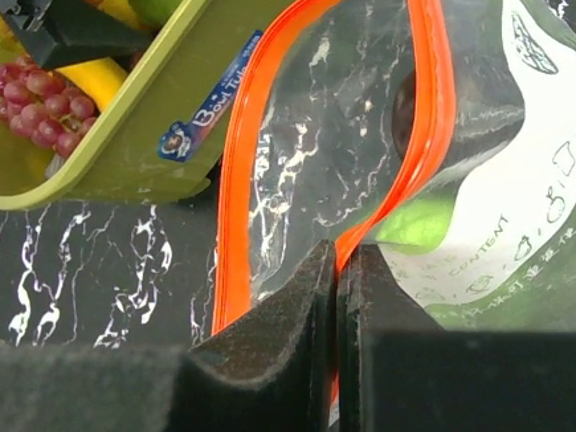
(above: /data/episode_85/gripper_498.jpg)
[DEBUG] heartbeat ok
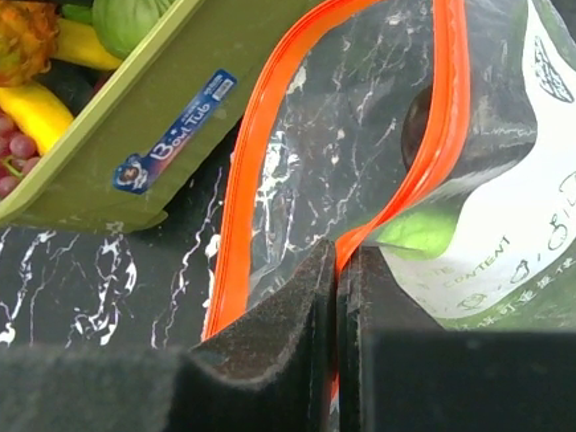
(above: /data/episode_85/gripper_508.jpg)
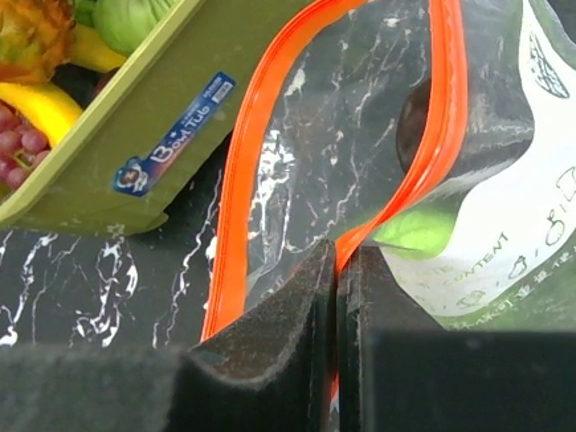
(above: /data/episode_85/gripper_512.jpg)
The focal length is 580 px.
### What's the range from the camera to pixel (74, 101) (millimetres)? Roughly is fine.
533 millimetres

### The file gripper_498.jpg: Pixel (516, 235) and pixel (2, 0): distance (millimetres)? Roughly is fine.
306 millimetres

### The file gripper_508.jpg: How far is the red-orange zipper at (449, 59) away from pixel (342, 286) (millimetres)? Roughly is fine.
67 millimetres

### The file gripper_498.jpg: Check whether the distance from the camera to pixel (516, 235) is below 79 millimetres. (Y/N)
N

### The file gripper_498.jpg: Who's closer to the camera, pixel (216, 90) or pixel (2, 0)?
Pixel (2, 0)

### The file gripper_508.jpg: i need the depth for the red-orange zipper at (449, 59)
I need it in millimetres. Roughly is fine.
146 millimetres

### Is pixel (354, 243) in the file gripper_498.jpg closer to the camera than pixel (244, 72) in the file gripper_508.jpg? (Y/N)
Y

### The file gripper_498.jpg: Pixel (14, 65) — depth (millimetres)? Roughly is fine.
482 millimetres

